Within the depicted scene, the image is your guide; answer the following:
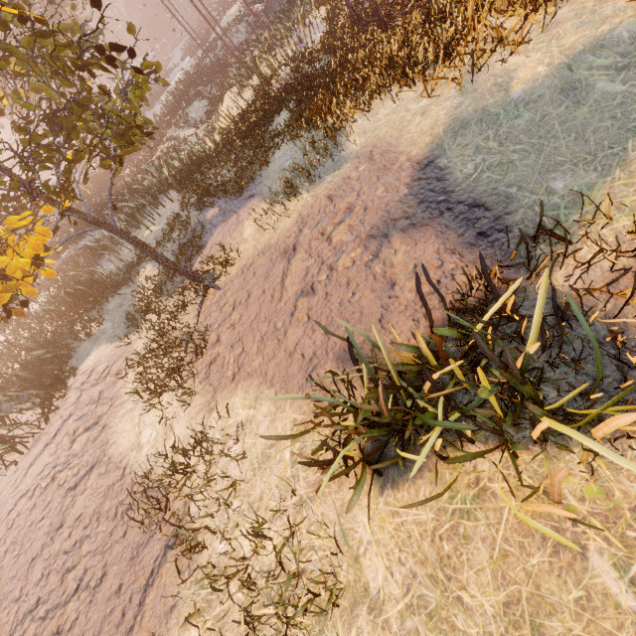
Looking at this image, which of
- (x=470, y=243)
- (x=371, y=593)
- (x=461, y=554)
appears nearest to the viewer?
(x=461, y=554)

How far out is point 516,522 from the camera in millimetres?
2611

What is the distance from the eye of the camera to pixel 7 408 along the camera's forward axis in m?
9.88

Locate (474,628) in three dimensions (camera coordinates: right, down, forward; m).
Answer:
(1.22, 2.42, 2.48)

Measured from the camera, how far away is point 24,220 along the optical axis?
4016mm

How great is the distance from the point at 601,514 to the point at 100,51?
7.09 metres

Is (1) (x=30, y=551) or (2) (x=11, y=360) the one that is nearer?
(1) (x=30, y=551)

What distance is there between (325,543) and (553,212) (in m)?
4.41

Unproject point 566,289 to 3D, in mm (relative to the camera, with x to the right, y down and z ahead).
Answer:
(2442, -278, 3119)

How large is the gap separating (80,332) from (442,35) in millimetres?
12012

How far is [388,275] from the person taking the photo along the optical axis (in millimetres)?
4574

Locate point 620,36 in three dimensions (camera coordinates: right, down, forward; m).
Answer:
(3.77, -3.51, 3.96)

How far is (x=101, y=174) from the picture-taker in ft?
90.2

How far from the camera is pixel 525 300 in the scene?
3.31m

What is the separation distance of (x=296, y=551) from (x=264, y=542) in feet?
1.58

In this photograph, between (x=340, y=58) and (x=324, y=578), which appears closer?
(x=324, y=578)

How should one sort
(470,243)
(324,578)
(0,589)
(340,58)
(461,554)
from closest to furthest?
1. (461,554)
2. (324,578)
3. (470,243)
4. (0,589)
5. (340,58)

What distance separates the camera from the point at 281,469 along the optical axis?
421 centimetres

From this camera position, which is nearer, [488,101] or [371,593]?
[371,593]

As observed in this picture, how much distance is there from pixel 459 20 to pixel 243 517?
973 centimetres

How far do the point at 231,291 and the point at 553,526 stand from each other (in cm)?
639

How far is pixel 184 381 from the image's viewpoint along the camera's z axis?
241 inches

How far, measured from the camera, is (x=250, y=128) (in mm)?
13500
